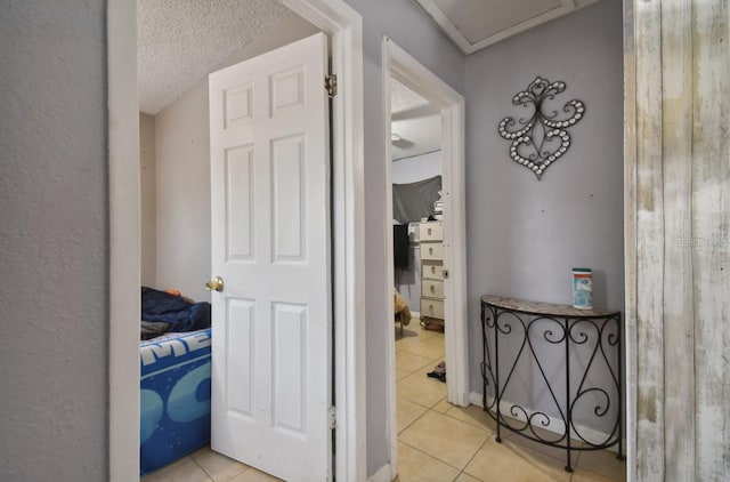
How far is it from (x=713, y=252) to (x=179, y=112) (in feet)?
12.0

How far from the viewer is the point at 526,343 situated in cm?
195

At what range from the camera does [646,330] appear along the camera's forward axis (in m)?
0.79

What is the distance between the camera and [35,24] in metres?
0.60

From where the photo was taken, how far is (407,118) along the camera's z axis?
3340 millimetres

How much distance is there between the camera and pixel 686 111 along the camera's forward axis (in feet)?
2.46

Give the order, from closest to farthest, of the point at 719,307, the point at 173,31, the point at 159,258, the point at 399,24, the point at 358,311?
the point at 719,307, the point at 358,311, the point at 399,24, the point at 173,31, the point at 159,258

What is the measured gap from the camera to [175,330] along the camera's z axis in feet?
6.94

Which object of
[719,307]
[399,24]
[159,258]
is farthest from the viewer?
[159,258]

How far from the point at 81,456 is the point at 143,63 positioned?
2.85 metres

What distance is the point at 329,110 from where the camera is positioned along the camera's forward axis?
54.1 inches

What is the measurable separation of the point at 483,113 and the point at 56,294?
2306 mm

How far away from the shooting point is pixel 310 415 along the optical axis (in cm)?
138

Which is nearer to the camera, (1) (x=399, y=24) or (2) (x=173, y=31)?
(1) (x=399, y=24)

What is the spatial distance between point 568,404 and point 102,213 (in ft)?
6.78

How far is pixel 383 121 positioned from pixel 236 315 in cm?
123

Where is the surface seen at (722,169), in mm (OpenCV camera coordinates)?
(815, -163, 708)

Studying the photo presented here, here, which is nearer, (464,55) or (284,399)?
(284,399)

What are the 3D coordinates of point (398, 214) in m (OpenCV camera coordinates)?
(0.53, -0.42, 4.88)

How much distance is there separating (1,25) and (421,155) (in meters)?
4.58

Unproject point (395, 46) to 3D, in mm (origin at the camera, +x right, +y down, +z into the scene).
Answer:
(154, -990, 1582)

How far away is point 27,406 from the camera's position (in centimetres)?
60
